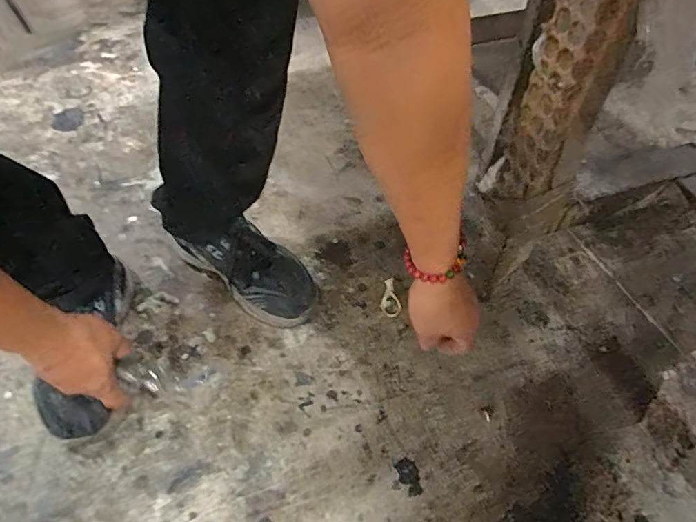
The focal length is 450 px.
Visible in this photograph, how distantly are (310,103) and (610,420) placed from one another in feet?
2.601

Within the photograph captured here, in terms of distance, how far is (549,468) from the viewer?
513mm

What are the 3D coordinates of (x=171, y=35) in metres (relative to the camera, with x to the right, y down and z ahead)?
(-0.174, -0.222, 0.456)

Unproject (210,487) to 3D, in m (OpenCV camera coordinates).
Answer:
(-0.152, 0.252, 0.498)

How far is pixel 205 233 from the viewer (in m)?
0.616

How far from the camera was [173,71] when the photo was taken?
469 mm

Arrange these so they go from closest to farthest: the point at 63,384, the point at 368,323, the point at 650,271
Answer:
the point at 63,384, the point at 368,323, the point at 650,271

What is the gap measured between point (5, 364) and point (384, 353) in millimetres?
489

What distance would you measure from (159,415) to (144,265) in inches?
9.66

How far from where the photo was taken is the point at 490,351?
0.603 m

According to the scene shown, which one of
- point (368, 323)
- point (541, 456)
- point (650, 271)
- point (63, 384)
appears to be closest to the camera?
point (63, 384)

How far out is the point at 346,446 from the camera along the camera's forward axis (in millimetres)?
530

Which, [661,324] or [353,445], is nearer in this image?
[353,445]

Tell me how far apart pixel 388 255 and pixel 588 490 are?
0.401m

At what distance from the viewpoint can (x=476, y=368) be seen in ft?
1.927

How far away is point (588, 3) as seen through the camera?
0.351 metres

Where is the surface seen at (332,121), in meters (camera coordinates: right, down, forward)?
(-0.031, -0.284, 0.934)

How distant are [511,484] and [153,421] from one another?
0.424 meters

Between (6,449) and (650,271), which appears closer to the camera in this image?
(6,449)

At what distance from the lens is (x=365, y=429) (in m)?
0.543

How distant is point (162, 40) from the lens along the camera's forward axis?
17.99 inches

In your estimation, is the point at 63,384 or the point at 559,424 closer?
the point at 63,384

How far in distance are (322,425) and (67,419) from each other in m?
0.287
